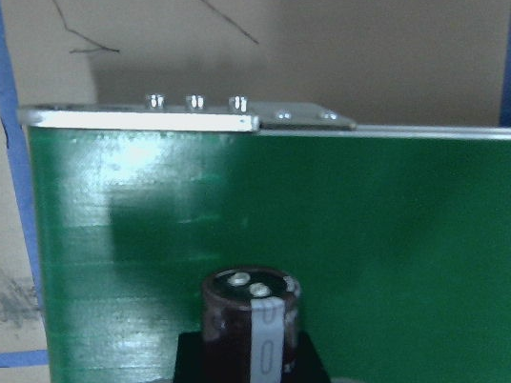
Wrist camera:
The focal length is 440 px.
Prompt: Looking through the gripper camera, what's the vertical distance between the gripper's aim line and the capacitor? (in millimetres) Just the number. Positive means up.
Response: 28

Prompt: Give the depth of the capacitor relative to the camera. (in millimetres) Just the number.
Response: 126

